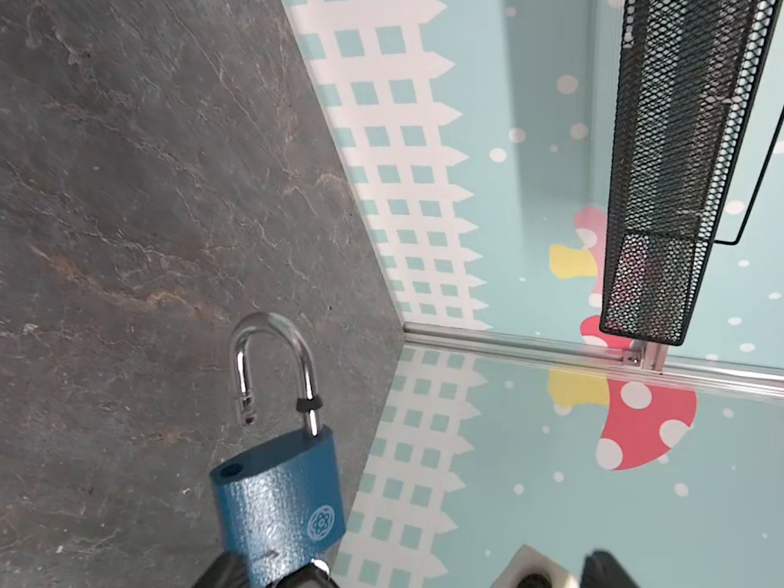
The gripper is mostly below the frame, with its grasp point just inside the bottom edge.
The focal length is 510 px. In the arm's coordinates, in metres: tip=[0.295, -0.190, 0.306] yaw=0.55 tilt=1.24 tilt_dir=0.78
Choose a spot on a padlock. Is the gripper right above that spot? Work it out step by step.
Padlock: at (276, 489)
Spot straight below the gripper: left of the picture
Error right in the picture ≈ 0.039 m
Error up in the picture ≈ -0.018 m
Picture right, in the arm's axes = (cos(yaw), sin(yaw)) = (cos(0.55), sin(0.55)) = (0.853, 0.523)
Picture up, in the arm's axes = (-sin(yaw), cos(yaw)) = (-0.523, 0.853)
Move = error right × picture right + error up × picture up = 0.039 × (0.853, 0.523) + (-0.018) × (-0.523, 0.853) = (0.043, 0.005) m
Goal = tip + move = (0.295, -0.190) + (0.043, 0.005) = (0.338, -0.185) m
Length of the move = √(0.043² + 0.005²) = 0.043 m
Lined up (within 0.02 m)? 0.043 ≥ 0.02, so no
